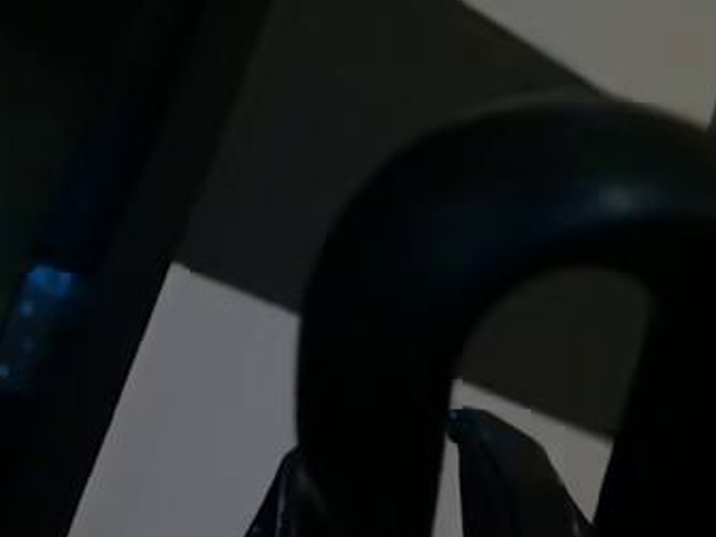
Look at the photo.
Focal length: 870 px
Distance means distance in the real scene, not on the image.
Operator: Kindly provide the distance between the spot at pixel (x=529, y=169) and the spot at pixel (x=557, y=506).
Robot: About 1.8in
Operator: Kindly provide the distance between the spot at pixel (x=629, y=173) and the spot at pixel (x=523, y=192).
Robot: About 0.2in
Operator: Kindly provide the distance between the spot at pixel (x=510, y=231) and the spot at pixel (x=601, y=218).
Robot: About 0.2in
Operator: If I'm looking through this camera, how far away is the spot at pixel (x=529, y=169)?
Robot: About 1.8in
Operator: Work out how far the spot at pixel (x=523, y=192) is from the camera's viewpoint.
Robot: About 1.7in
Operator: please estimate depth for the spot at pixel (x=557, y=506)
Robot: About 3.2in
